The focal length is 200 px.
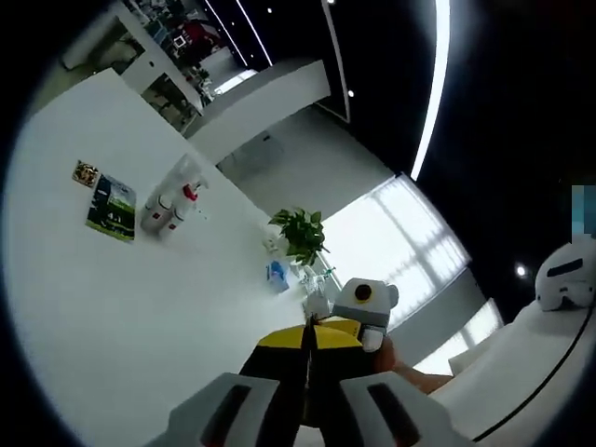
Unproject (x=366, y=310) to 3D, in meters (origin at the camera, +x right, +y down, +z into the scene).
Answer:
(0.077, 0.095, 0.232)

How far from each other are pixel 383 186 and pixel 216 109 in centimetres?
262.5

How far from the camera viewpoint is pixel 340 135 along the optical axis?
3013 millimetres

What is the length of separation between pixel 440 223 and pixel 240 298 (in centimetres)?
273.0

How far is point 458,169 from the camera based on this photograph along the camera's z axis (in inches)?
69.87

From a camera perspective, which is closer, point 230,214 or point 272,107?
point 230,214

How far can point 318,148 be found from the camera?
9.863 ft

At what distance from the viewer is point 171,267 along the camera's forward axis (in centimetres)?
35.4

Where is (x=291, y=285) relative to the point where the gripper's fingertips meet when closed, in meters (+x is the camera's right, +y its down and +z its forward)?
(-0.088, 0.239, 1.013)

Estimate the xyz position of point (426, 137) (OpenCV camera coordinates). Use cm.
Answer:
(121.1, -99.4, 152.1)

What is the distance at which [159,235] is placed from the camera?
14.32 inches

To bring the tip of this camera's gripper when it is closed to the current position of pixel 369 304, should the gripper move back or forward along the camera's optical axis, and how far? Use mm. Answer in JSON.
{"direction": "forward", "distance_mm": 112}

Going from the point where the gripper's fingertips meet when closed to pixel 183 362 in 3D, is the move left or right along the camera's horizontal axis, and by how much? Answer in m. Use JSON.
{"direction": "left", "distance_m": 0.204}

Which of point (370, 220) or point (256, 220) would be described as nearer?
point (256, 220)

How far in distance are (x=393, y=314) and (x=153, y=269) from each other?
8.130ft

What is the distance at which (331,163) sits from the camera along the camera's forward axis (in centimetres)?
287.6

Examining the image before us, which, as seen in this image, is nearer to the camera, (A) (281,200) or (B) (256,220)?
(B) (256,220)

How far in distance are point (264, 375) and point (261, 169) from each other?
3.356 metres

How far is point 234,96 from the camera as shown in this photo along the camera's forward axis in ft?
6.828

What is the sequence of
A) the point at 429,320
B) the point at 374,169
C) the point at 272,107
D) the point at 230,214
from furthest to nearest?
the point at 374,169 → the point at 272,107 → the point at 429,320 → the point at 230,214

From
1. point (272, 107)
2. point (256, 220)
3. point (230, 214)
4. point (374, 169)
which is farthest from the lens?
point (374, 169)

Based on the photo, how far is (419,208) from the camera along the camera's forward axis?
2.430 metres

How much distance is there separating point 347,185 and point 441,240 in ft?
5.122

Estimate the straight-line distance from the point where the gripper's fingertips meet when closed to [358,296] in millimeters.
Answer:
146

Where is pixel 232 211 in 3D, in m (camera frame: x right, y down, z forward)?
(-0.378, -0.125, 0.951)

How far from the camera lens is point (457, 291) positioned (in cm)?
198.8

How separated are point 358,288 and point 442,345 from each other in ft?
8.851
